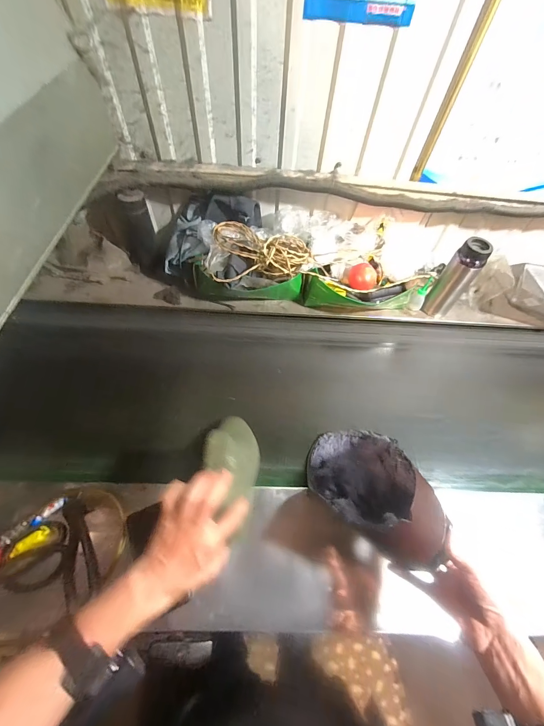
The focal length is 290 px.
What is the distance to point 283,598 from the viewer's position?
1.719 feet

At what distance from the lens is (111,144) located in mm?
572

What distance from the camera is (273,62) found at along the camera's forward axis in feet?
1.899

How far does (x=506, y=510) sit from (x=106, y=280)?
1225 millimetres

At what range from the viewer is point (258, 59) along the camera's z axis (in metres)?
0.577

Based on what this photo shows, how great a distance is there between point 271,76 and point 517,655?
3.267 ft

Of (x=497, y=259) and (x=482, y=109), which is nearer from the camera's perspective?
(x=482, y=109)

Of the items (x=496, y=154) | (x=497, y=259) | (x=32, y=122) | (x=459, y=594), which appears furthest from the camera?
(x=497, y=259)

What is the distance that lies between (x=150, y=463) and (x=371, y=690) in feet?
3.623

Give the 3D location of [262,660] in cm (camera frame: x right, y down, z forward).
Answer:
(-3.6, 108.8, 108.0)

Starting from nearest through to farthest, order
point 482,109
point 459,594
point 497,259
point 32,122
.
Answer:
point 32,122 → point 459,594 → point 482,109 → point 497,259

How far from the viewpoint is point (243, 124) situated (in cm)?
66.7

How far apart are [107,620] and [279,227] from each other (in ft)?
2.781

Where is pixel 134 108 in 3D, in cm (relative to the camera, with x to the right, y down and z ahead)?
(-30.6, -56.5, 65.4)

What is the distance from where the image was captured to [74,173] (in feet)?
1.516

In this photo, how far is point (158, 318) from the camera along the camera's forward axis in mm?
693

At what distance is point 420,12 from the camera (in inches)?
20.58

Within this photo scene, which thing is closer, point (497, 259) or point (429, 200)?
point (429, 200)

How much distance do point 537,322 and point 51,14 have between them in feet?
4.210

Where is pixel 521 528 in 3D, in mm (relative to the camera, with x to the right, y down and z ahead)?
(544, 361, 642)

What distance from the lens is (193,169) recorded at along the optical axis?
728 mm

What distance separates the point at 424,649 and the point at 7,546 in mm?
1326

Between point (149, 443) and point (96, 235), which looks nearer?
point (149, 443)
